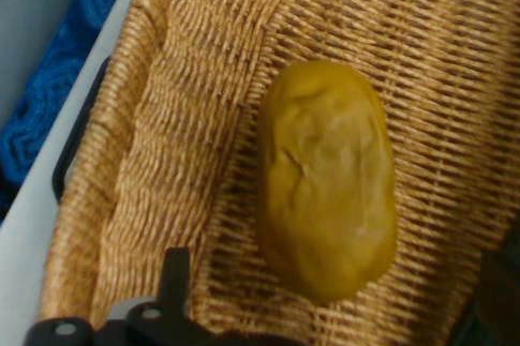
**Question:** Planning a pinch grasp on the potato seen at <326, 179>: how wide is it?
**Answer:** My estimate is 4.9 cm.

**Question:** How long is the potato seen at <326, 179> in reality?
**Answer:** Maybe 9.2 cm.

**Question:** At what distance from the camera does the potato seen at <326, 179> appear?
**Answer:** I'd say 23.1 cm.

